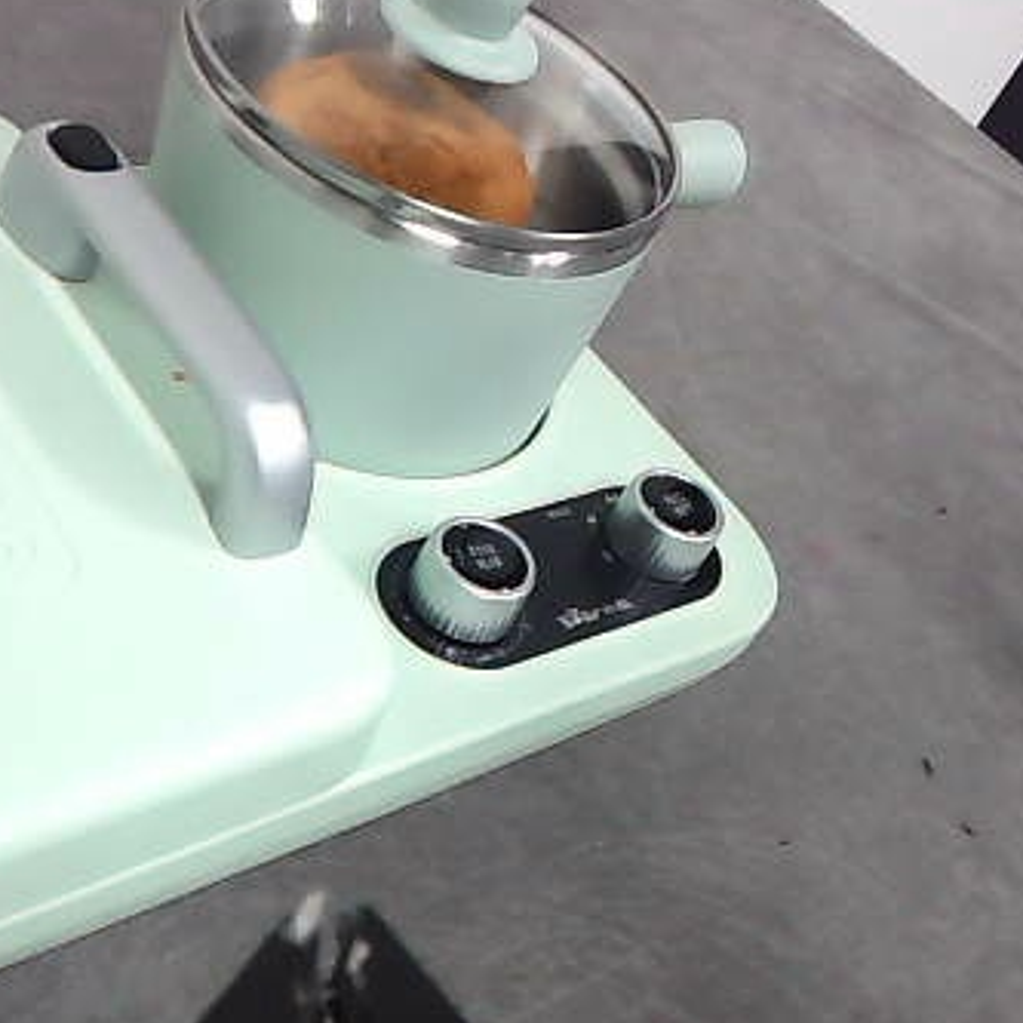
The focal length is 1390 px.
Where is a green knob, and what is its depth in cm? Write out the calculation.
Pixel: (462, 19)
Endpoints: (385, 1), (529, 1)
Size in the image = 529 - 385 = 144 px
Real size ~ 4.3 cm
Distance = focal length * real size / size in the image = 1390 * 4.3 / 144 = 41.5 cm
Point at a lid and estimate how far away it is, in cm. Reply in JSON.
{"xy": [407, 84], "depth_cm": 41.9}
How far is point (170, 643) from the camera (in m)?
0.322
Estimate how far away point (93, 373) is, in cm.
37.5
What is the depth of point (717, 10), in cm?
94.6
